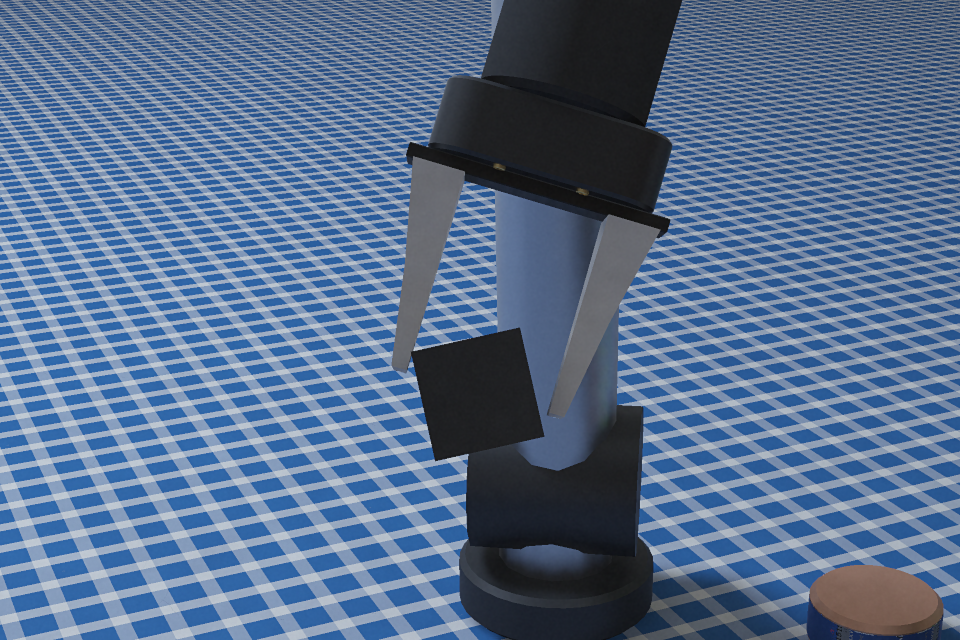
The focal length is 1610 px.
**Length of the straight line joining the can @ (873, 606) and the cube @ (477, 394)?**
50.3 cm

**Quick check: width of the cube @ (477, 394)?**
4.2 cm

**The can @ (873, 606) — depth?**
102.5 cm

